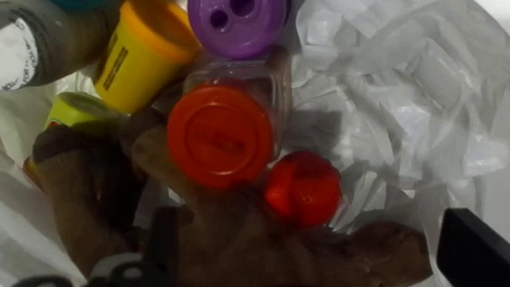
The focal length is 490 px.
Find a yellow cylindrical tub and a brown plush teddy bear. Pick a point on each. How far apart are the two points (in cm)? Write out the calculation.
Yellow cylindrical tub: pixel (133, 62), depth ≈ 25.6 cm
Brown plush teddy bear: pixel (250, 248), depth ≈ 25.3 cm
Gap in the image plane ≈ 11.4 cm
Depth gap = 25.6 − 25.3 = 0.3 cm
Straight-line distance = √(gap in the image plane² + depth gap²) = √(11.4² + 0.3²) = 11.4 cm
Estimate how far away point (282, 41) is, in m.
0.252
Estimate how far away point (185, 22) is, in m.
0.273
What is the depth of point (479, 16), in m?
0.174
